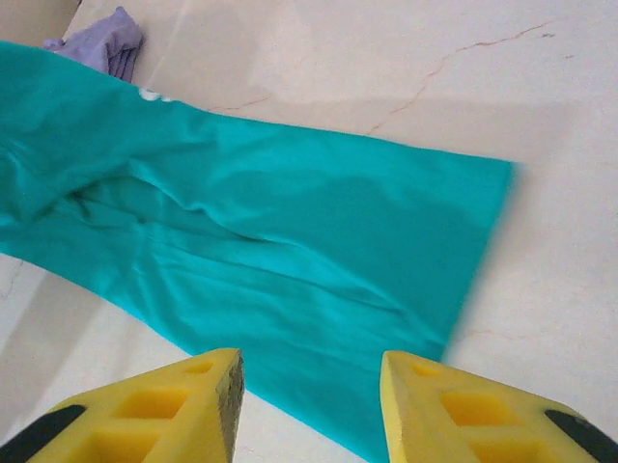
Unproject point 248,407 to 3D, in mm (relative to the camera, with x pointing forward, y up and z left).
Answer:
(265, -124, 41)

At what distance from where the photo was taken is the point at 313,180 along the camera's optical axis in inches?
11.74

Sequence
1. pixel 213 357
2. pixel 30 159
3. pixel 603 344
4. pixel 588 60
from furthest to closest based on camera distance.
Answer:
pixel 30 159 → pixel 588 60 → pixel 603 344 → pixel 213 357

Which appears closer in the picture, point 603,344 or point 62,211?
point 603,344

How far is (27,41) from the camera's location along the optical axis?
650 mm

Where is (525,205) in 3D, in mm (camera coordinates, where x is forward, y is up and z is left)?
(231, 16, -134)

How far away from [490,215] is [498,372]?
9.3cm

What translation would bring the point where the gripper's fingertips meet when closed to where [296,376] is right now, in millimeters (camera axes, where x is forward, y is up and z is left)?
(157, -63, 8)

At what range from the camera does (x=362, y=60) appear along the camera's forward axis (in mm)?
326

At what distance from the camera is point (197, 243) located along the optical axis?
1.039 feet

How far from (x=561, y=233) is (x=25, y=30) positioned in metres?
0.838

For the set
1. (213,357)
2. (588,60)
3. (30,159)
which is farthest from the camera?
(30,159)

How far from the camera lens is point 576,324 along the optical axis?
0.201m

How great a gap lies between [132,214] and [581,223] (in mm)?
356

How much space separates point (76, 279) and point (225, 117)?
213mm

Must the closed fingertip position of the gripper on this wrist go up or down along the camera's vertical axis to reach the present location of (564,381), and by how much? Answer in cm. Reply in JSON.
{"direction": "down", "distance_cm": 4.4}

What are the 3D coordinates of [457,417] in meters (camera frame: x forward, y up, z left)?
(0.073, -0.036, -0.029)

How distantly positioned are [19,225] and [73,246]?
68mm

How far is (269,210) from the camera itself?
300mm

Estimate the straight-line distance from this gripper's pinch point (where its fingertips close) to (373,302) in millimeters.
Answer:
160

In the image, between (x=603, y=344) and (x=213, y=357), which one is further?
(x=603, y=344)

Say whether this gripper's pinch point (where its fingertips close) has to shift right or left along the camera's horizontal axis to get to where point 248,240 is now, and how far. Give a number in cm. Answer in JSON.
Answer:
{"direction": "left", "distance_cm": 4.8}

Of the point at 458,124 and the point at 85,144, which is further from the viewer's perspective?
the point at 85,144

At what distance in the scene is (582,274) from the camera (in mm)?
207

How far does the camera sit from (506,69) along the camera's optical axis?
0.872ft

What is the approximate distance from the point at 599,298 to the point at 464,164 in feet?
0.357

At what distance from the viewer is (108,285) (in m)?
0.347
